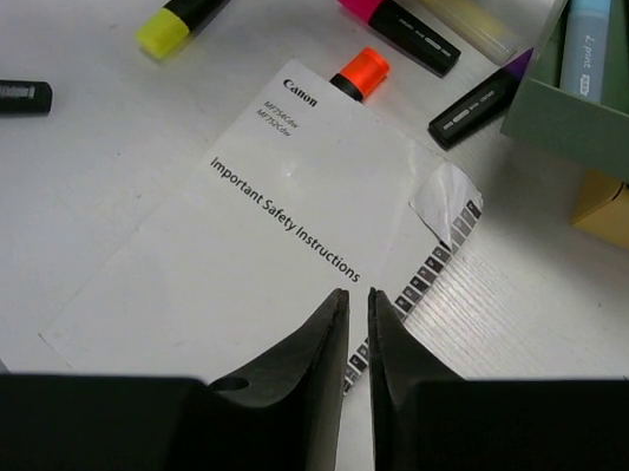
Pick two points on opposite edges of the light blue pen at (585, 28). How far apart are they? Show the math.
Physical span ≈ 2.3 cm
Endpoints: (567, 26), (607, 31)
Span in pixels = √((607 - 567)² + (31 - 26)²) = 40 px
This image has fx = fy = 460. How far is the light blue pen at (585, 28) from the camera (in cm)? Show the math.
Distance = focal length × physical span / span in pixels = 460 × 2.3 / 40 = 26.4 cm
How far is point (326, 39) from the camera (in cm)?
36.4
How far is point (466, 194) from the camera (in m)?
0.295
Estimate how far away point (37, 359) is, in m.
0.302
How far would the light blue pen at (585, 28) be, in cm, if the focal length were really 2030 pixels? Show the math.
Distance = focal length × physical span / span in pixels = 2030 × 2.3 / 40 = 116.7 cm
